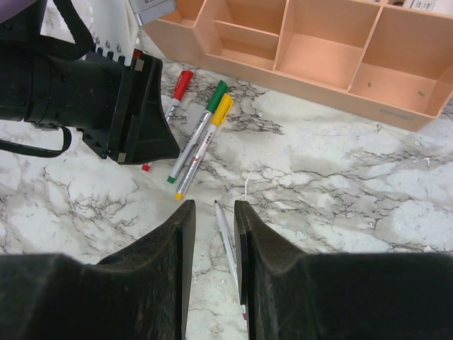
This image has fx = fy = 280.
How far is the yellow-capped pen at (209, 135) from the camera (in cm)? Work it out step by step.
Actual size ≈ 13.9 cm
Endpoints: (178, 199), (230, 96)
Apparent size = sqrt((230 - 178)^2 + (199 - 96)^2) = 115 px
Depth = focal length * actual size / apparent size = 280 * 13.9 / 115 = 33.8 cm
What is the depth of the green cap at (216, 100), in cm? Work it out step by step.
Actual size ≈ 3.9 cm
Endpoints: (211, 111), (225, 82)
Apparent size = sqrt((225 - 211)^2 + (111 - 82)^2) = 32 px
Depth = focal length * actual size / apparent size = 280 * 3.9 / 32 = 34.1 cm
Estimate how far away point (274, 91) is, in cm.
33.5
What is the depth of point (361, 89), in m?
0.309
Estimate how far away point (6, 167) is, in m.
0.415
